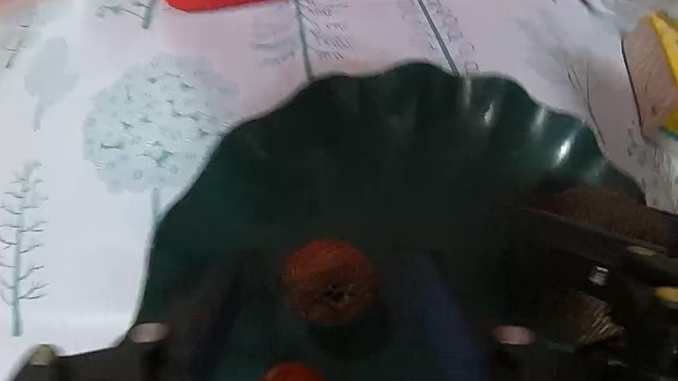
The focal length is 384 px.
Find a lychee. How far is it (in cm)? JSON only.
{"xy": [329, 280], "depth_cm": 11.9}
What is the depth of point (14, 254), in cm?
14.3
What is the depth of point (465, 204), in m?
0.163
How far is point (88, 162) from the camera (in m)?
0.170
